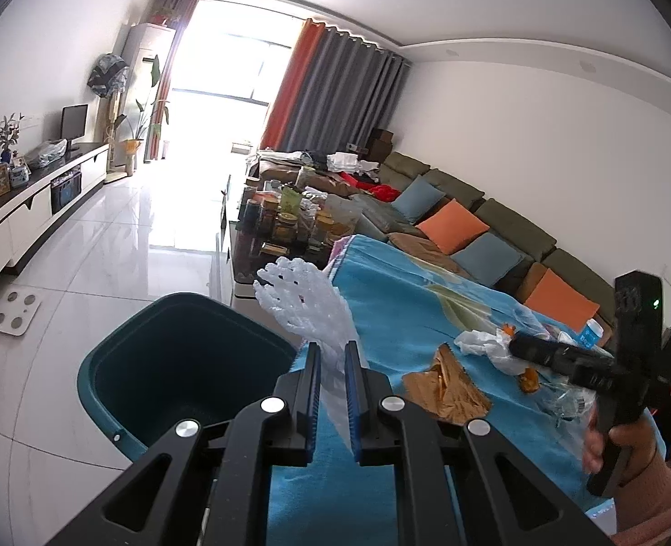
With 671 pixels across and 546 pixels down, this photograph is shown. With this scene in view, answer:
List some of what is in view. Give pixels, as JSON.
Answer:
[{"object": "white foam net", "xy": [309, 304]}, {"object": "white scale", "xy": [13, 307]}, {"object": "dark teal bin", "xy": [181, 373]}]

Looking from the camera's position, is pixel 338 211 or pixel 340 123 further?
pixel 340 123

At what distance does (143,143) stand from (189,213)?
153.6 centimetres

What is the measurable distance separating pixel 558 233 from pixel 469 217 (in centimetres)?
74.0

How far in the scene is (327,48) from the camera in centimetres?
276.0

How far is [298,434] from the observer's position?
66mm

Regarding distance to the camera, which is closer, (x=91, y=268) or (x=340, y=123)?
(x=91, y=268)

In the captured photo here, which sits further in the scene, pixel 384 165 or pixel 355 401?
pixel 384 165

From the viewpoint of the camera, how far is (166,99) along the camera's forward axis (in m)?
2.395

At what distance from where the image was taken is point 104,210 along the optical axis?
61.84 inches

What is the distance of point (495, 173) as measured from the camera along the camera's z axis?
83.50 inches

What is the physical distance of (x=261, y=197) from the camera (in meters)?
1.199

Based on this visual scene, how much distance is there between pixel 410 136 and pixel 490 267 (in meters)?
2.308

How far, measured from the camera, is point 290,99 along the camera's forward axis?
10.014ft

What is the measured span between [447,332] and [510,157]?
2.438 m

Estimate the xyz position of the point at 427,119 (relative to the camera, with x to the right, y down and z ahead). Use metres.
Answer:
(1.137, -1.879, 2.944)

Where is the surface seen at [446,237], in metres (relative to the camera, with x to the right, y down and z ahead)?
(0.847, -0.277, 2.014)

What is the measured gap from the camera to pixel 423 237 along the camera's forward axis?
6.751ft
